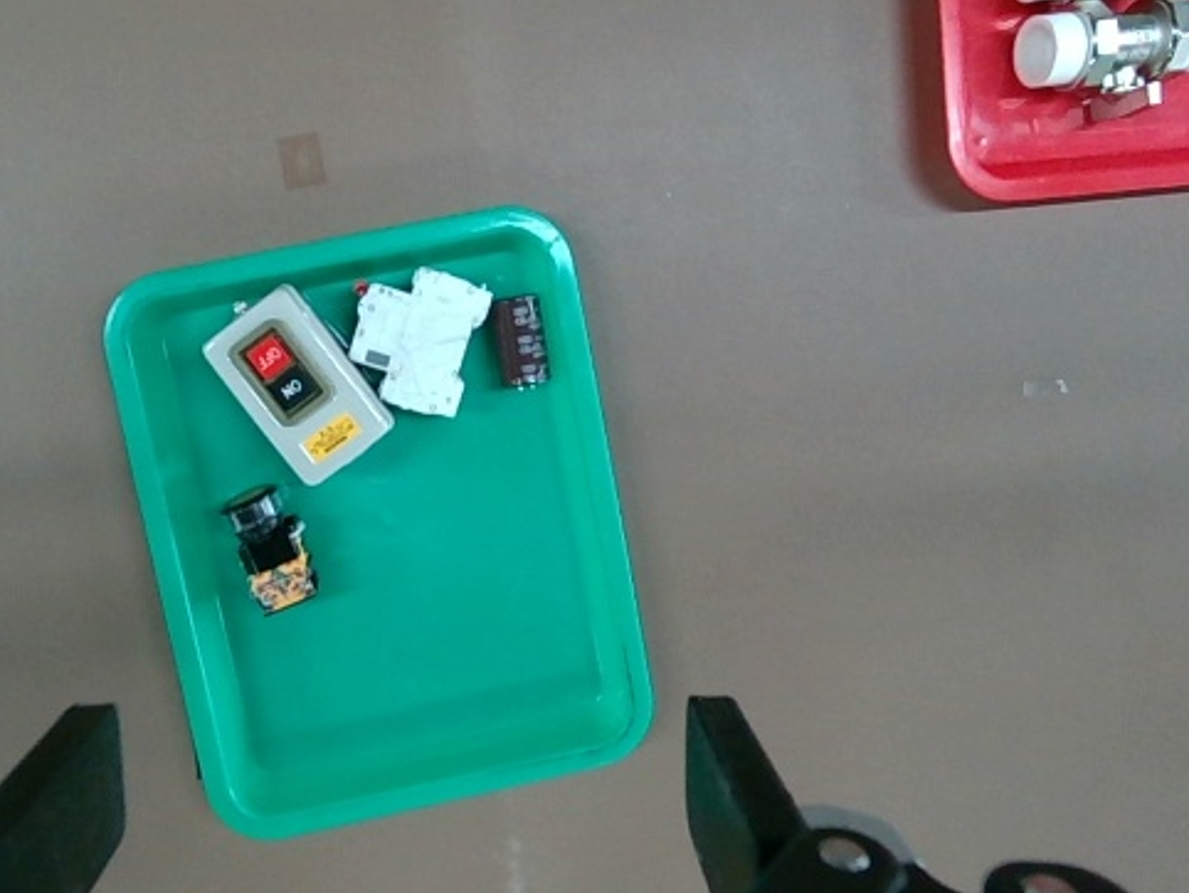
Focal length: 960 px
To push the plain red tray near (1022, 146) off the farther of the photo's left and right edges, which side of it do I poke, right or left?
right
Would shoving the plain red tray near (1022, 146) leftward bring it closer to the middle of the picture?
yes
